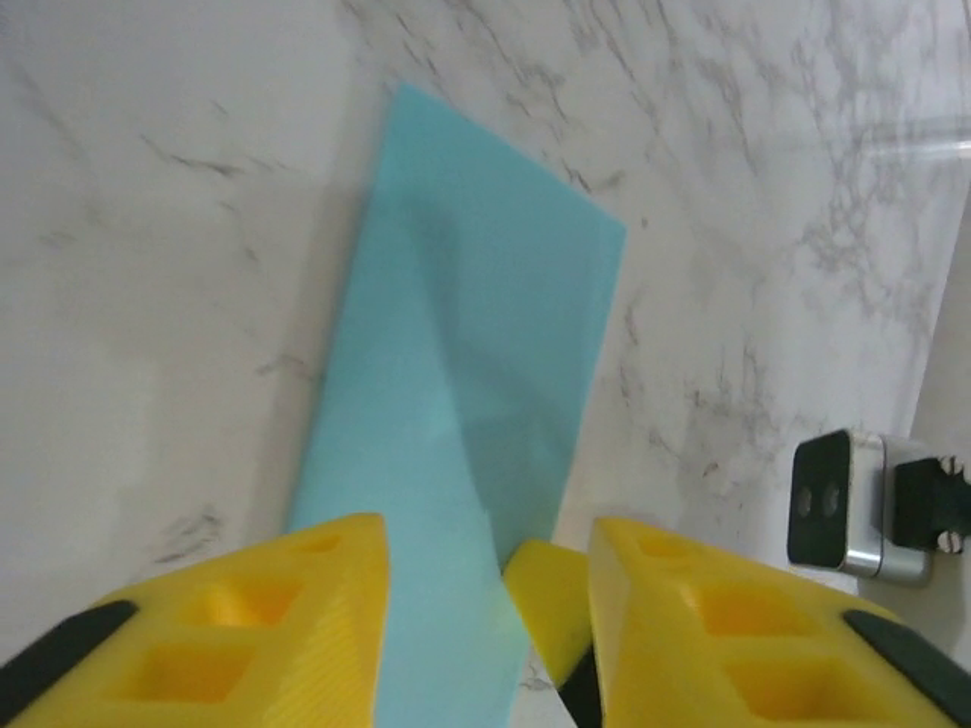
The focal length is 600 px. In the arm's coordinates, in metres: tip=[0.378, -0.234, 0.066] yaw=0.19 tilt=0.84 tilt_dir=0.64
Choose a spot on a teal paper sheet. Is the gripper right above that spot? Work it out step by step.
Teal paper sheet: at (471, 332)
Going straight down, the gripper lands at: (320, 460)
Error right in the image ≈ 0.045 m
Error up in the image ≈ 0.025 m
Image right, in the arm's axes = (cos(yaw), sin(yaw)) = (cos(0.19), sin(0.19)) = (0.982, 0.189)
Image up, in the arm's axes = (-sin(yaw), cos(yaw)) = (-0.189, 0.982)
Move = error right × image right + error up × image up = 0.045 × (0.982, 0.189) + 0.025 × (-0.189, 0.982) = (0.039, 0.033) m
Target = tip + move = (0.378, -0.234) + (0.039, 0.033) = (0.417, -0.201) m
Distance to move = √(0.039² + 0.033²) = 0.051 m
Lined up (within 0.02 m)? 0.051 ≥ 0.02, so no
